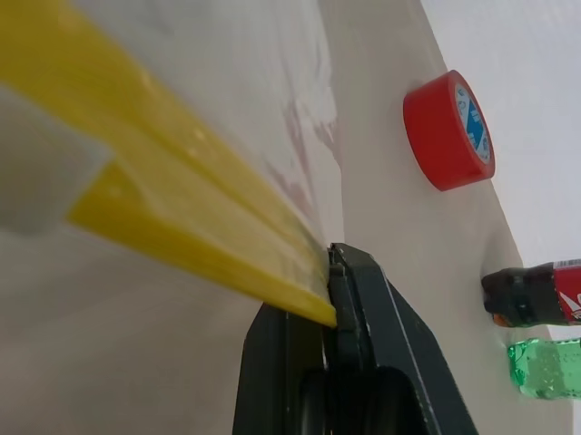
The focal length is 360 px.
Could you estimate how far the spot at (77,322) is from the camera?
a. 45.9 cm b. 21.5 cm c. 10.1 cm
c
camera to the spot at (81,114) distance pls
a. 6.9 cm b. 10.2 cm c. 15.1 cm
b
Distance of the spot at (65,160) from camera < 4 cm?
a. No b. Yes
a
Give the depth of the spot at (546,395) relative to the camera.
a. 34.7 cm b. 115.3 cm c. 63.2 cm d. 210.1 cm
a
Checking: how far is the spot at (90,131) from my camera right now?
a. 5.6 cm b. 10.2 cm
b
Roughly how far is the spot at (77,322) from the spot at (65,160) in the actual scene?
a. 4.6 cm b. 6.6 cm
a
